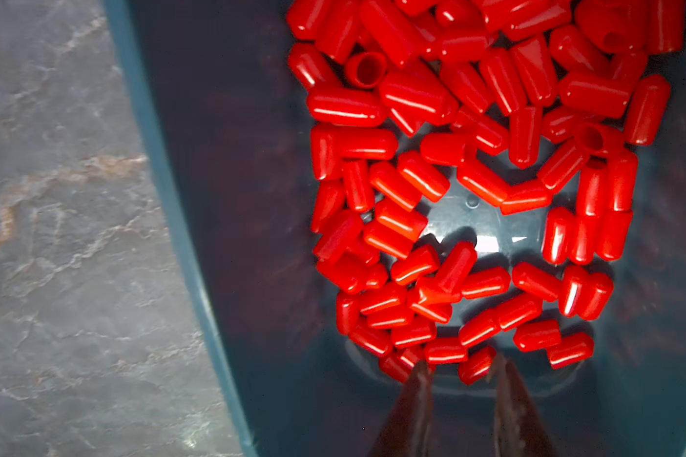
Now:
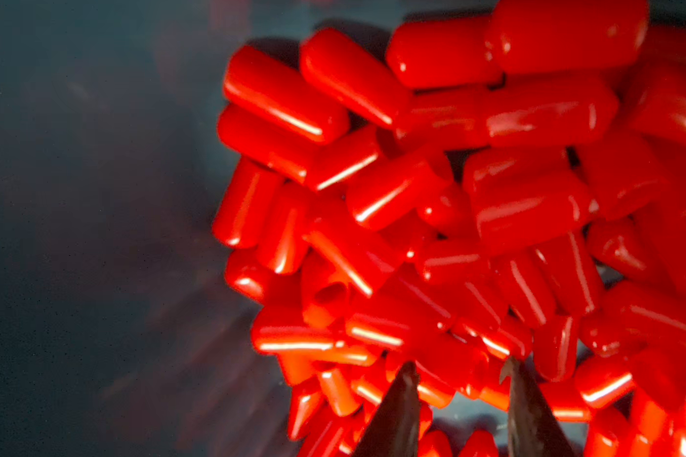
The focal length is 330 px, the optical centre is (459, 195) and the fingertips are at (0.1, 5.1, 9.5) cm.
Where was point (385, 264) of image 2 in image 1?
[413, 45]
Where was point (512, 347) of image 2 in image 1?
[494, 141]
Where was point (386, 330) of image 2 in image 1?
[409, 104]
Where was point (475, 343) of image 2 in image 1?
[469, 132]
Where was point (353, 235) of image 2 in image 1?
[394, 15]
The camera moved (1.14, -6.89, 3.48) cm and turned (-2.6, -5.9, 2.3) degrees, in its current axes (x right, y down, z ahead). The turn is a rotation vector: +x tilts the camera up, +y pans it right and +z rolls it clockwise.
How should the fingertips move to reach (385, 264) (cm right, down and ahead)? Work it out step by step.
Same point in image 1: (413, 45)
Lens distortion: small, but non-square pixels can throw off triangulation
Depth by eye ≈ 7.8 cm
Right of the camera ≈ -1.7 cm
Down from the camera ≈ 1.5 cm
From the fingertips = (right, down, depth) - fingertips = (-1.7, 1.5, 7.8) - (0.1, 5.1, 9.5) = (-1.8, -3.6, -1.7) cm
Would closing now pinch that exact spot? no
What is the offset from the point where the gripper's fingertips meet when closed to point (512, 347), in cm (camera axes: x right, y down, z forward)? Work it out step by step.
Same point in image 1: (494, 141)
Lens distortion: small
Corrected for the turn = (494, 141) rotated by (2.6, 5.9, -2.3) degrees = (527, 122)
Shift in y = 122 - 347 = -225 px
Pixels from centre = 122 - 195 = -73 px
Depth = (focal length × move down - pixels from centre × move ahead) / shift = (330 × (-6.89) - (-73) × 3.48) / (-225) = (-2273.7 - (-254.04)) / (-225) = -2019.66 / (-225) = 9.0 cm
Right of the camera ≈ 1.5 cm
Down from the camera ≈ 3.9 cm
From the fingertips = (right, down, depth) - fingertips = (1.5, 3.9, 9.0) - (0.1, 5.1, 9.5) = (1.4, -1.2, -0.5) cm
Would closing now pinch that exact spot? maybe
